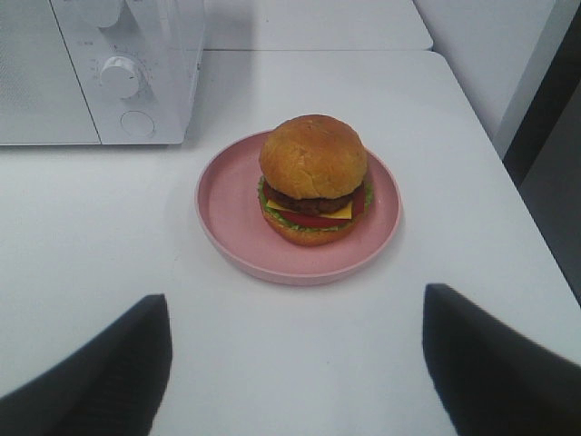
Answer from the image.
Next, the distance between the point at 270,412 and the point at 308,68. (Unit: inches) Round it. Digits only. 19
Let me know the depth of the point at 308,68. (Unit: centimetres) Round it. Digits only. 67
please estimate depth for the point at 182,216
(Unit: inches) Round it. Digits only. 18
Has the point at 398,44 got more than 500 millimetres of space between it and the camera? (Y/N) Y
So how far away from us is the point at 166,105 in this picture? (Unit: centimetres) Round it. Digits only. 48
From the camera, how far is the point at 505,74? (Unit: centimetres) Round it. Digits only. 56
